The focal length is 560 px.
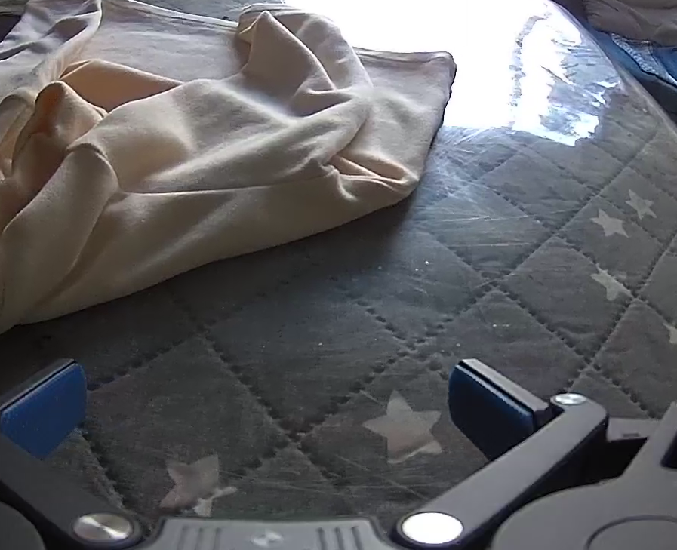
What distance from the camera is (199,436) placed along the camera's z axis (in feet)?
0.544

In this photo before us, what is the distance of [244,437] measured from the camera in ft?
0.551

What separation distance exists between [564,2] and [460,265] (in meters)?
1.976

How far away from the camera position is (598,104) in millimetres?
388

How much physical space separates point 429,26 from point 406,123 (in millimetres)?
209

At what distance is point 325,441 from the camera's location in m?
0.171

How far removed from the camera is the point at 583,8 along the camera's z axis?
173.9 cm

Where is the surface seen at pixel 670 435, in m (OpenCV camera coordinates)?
(0.052, 0.025, 0.073)

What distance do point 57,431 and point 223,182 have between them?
137mm

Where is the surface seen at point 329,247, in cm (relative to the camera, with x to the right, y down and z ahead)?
(-0.4, -1.1, 23.4)

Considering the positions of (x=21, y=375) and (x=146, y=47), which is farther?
(x=146, y=47)

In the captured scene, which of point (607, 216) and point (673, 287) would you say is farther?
point (607, 216)

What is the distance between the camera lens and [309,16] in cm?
36.2

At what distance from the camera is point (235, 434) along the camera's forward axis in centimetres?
16.8

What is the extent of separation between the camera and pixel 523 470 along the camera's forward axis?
0.072m

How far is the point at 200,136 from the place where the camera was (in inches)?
9.72

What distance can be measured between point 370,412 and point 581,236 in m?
0.153

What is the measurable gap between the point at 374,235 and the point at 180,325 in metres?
0.094

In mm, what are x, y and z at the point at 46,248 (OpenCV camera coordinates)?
(-97, -8, 168)

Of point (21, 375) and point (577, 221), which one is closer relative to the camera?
point (21, 375)

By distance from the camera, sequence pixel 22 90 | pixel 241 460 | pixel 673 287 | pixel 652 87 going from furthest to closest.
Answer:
pixel 652 87 → pixel 673 287 → pixel 22 90 → pixel 241 460

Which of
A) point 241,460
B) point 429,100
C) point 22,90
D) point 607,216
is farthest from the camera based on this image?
point 429,100

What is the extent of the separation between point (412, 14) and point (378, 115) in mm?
225
